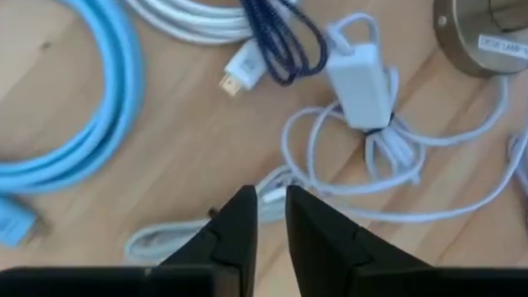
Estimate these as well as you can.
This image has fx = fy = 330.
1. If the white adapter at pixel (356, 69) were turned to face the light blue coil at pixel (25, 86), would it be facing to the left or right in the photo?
left
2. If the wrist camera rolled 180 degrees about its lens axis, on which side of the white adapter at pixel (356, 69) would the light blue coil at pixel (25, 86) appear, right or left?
right
